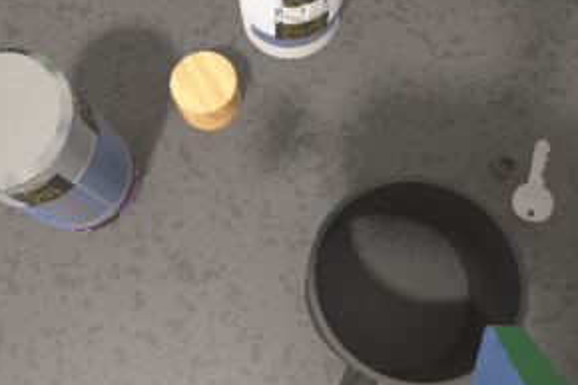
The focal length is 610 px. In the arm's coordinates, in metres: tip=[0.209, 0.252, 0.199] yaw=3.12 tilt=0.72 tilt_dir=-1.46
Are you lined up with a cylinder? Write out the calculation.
Cylinder: pixel (206, 90)
Going straight down, the gripper lands at: (268, 342)
Gap right in the picture ≈ -0.035 m
Gap up in the picture ≈ 0.140 m
Picture right, in the arm's axes = (cos(yaw), sin(yaw)) = (cos(3.12), sin(3.12)) = (-1.000, 0.022)
Picture up, in the arm's axes = (-sin(yaw), cos(yaw)) = (-0.022, -1.000)
Move = gap right × picture right + gap up × picture up = -0.035 × (-1.000, 0.022) + 0.140 × (-0.022, -1.000) = (0.032, -0.141) m
Goal = tip + move = (0.209, 0.252) + (0.032, -0.141) = (0.241, 0.111) m
Distance to move = √(0.032² + (-0.141)²) = 0.145 m
Lined up (within 0.02 m)? 0.145 ≥ 0.02, so no
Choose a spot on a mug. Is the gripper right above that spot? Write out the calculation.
Mug: pixel (409, 290)
Going straight down, the gripper lands at: (268, 342)
Gap right in the picture ≈ 0.078 m
Gap up in the picture ≈ 0.030 m
Picture right, in the arm's axes = (cos(yaw), sin(yaw)) = (cos(3.12), sin(3.12)) = (-1.000, 0.022)
Picture up, in the arm's axes = (-sin(yaw), cos(yaw)) = (-0.022, -1.000)
Move = gap right × picture right + gap up × picture up = 0.078 × (-1.000, 0.022) + 0.030 × (-0.022, -1.000) = (-0.079, -0.028) m
Goal = tip + move = (0.209, 0.252) + (-0.079, -0.028) = (0.130, 0.224) m
Distance to move = √((-0.079)² + (-0.028)²) = 0.084 m
Lined up (within 0.02 m)? 0.084 ≥ 0.02, so no
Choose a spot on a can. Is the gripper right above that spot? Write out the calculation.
Can: pixel (32, 142)
Going straight down, the gripper lands at: (268, 342)
Gap right in the picture ≈ -0.094 m
Gap up in the picture ≈ 0.081 m
Picture right, in the arm's axes = (cos(yaw), sin(yaw)) = (cos(3.12), sin(3.12)) = (-1.000, 0.022)
Picture up, in the arm's axes = (-sin(yaw), cos(yaw)) = (-0.022, -1.000)
Move = gap right × picture right + gap up × picture up = -0.094 × (-1.000, 0.022) + 0.081 × (-0.022, -1.000) = (0.092, -0.083) m
Goal = tip + move = (0.209, 0.252) + (0.092, -0.083) = (0.301, 0.169) m
Distance to move = √(0.092² + (-0.083)²) = 0.124 m
Lined up (within 0.02 m)? 0.124 ≥ 0.02, so no
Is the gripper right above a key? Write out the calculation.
Key: pixel (533, 190)
Going straight down, the gripper lands at: (268, 342)
Gap right in the picture ≈ 0.148 m
Gap up in the picture ≈ 0.086 m
Picture right, in the arm's axes = (cos(yaw), sin(yaw)) = (cos(3.12), sin(3.12)) = (-1.000, 0.022)
Picture up, in the arm's axes = (-sin(yaw), cos(yaw)) = (-0.022, -1.000)
Move = gap right × picture right + gap up × picture up = 0.148 × (-1.000, 0.022) + 0.086 × (-0.022, -1.000) = (-0.150, -0.083) m
Goal = tip + move = (0.209, 0.252) + (-0.150, -0.083) = (0.059, 0.169) m
Distance to move = √((-0.150)² + (-0.083)²) = 0.171 m
Lined up (within 0.02 m)? 0.171 ≥ 0.02, so no
